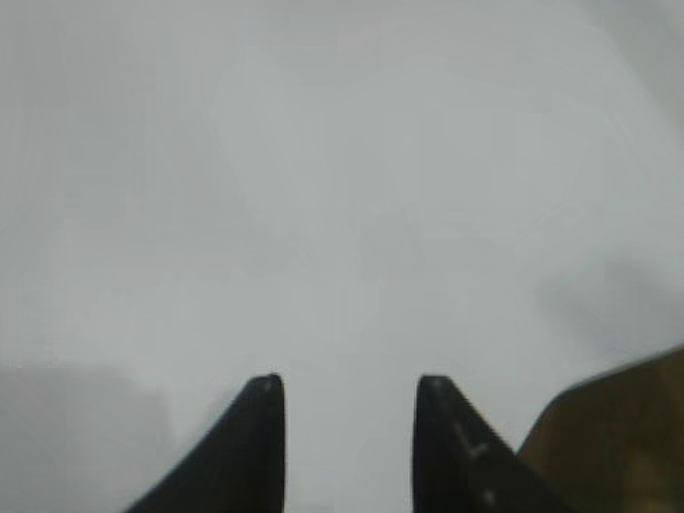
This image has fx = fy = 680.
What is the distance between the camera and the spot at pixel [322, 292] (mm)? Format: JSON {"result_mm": 294}
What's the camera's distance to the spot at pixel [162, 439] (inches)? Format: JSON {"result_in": 10.4}
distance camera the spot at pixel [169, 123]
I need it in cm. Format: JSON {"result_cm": 33.0}
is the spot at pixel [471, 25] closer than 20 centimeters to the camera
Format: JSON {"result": false}
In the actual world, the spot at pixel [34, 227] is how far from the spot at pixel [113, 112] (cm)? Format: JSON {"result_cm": 6.9}
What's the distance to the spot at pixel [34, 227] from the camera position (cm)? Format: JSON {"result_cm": 30.3}
